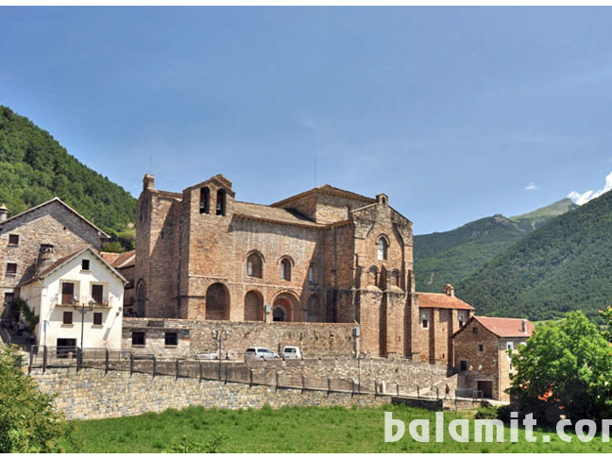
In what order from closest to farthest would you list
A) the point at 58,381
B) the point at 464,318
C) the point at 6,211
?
the point at 58,381 < the point at 6,211 < the point at 464,318

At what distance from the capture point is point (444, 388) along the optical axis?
49250mm

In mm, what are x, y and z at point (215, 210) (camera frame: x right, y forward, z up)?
(-6447, 46479, 1383)

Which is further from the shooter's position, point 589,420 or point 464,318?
point 464,318

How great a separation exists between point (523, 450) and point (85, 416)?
63.4ft

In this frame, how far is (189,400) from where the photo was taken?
31.4 meters

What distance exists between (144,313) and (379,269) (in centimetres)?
1841

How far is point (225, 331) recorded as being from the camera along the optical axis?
40.7m

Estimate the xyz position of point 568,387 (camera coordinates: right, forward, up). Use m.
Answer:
(15.61, 38.39, -9.42)

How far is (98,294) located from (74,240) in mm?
7233

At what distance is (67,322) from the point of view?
3526cm

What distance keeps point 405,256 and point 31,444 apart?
38.7 meters

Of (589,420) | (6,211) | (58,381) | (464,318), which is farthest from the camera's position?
(464,318)

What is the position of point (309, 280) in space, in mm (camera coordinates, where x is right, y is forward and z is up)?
(263, 51252, -4070)

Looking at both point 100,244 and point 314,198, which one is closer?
point 100,244

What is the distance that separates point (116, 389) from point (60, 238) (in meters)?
16.2

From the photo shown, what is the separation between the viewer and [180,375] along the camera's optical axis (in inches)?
1241

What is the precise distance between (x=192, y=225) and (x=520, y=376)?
23.9m

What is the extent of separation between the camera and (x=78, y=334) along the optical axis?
35.3m

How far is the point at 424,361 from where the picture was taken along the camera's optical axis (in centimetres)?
5323

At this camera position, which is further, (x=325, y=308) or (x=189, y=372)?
(x=325, y=308)

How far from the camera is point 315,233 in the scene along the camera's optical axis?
5240 cm

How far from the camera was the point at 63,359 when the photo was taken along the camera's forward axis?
27.8m
